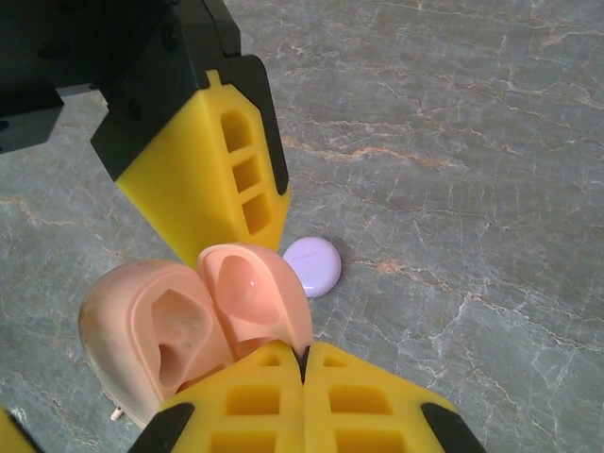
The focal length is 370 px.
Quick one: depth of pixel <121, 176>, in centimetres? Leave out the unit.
11.8

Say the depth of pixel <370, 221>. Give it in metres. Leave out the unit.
0.313

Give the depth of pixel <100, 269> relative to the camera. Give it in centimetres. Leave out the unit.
37.8

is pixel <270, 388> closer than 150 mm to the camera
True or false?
true

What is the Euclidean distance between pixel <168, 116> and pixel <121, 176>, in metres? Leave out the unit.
0.034

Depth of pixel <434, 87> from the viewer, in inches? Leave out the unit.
13.7

